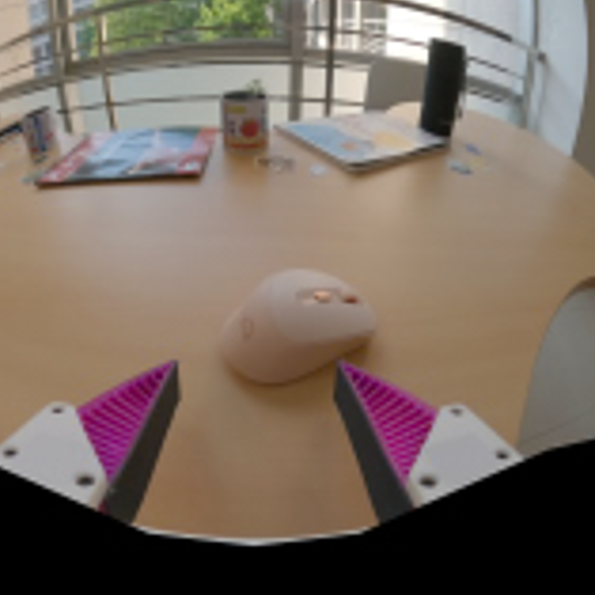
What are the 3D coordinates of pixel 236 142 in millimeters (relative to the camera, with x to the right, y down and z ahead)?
(-85, -225, 441)

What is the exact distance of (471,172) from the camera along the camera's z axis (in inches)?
19.12

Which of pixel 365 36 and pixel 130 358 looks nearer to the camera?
pixel 130 358

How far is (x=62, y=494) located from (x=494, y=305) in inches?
13.34

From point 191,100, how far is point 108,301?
1.758m

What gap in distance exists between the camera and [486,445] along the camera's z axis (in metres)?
0.084

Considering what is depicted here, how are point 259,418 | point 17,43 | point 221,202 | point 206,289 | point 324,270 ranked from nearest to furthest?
1. point 259,418
2. point 206,289
3. point 324,270
4. point 221,202
5. point 17,43

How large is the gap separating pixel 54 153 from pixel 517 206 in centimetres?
82.5

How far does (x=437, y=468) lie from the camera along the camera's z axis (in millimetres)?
80

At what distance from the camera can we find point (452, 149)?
55.0cm

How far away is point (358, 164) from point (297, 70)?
4.853 feet

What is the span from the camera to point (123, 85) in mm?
1470

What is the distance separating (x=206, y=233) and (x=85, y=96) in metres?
2.119

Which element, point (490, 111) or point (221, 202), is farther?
point (490, 111)

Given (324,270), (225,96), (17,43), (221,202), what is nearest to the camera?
(324,270)

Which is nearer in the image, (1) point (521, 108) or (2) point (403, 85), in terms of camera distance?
(2) point (403, 85)

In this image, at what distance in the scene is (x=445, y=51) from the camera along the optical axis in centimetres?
47.0

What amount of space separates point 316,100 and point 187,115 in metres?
0.769

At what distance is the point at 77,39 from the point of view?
124.5 centimetres

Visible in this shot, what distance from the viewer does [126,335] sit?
0.761 feet

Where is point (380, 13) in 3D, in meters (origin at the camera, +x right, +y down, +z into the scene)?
(0.510, -1.440, 1.213)

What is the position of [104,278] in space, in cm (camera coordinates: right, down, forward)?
(-17.6, -1.2, 26.8)

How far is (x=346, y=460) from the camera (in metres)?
0.187
